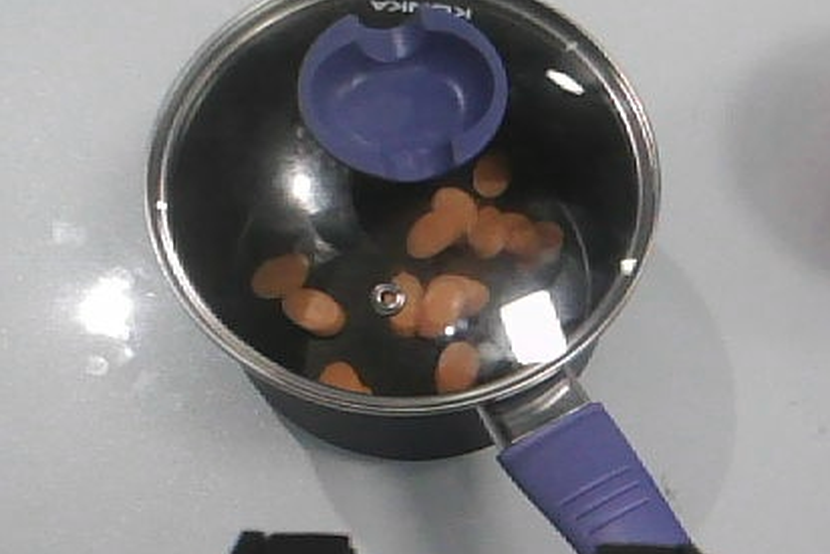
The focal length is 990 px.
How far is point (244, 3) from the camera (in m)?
0.461
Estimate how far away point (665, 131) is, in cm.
44.5
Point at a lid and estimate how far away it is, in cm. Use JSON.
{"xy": [405, 168], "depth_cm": 28.1}
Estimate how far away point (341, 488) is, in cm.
38.4
